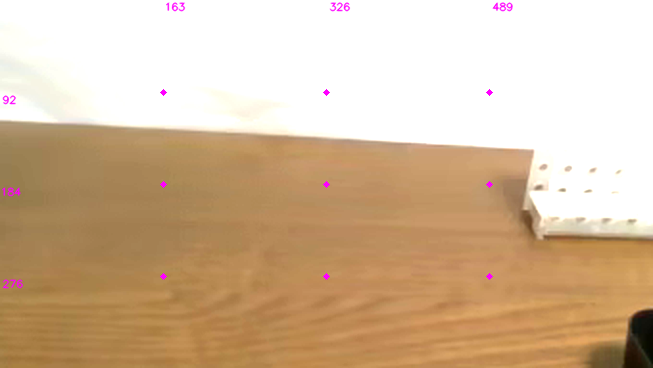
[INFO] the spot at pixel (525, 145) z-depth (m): 0.642
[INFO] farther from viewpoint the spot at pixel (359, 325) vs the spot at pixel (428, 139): spot at pixel (428, 139)
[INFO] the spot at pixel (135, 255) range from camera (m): 0.448
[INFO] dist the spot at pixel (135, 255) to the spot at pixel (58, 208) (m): 0.093
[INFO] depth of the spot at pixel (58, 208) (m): 0.500
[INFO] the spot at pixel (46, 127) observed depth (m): 0.633
